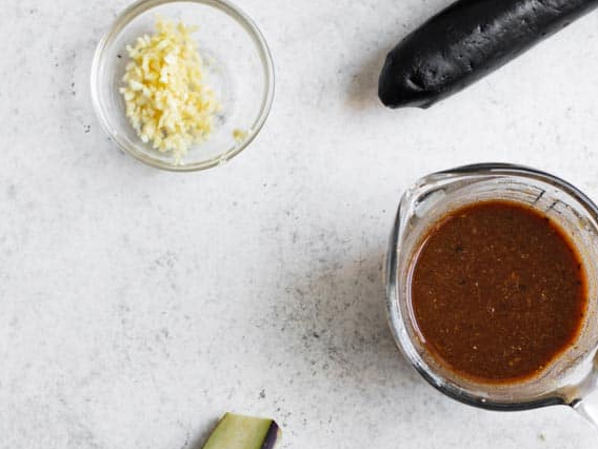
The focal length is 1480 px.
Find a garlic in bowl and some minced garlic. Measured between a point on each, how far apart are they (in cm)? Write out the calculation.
Garlic in bowl: pixel (183, 80), depth ≈ 60.0 cm
Minced garlic: pixel (167, 90), depth ≈ 59.5 cm
Gap across the image ≈ 0.7 cm
Depth gap = 60.0 - 59.5 = 0.5 cm
Distance = √(gap across the image² + depth gap²) = √(0.7² + 0.5²) = 0.9 cm
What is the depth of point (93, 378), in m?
0.62
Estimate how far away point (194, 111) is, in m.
0.60
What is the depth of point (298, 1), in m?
0.62
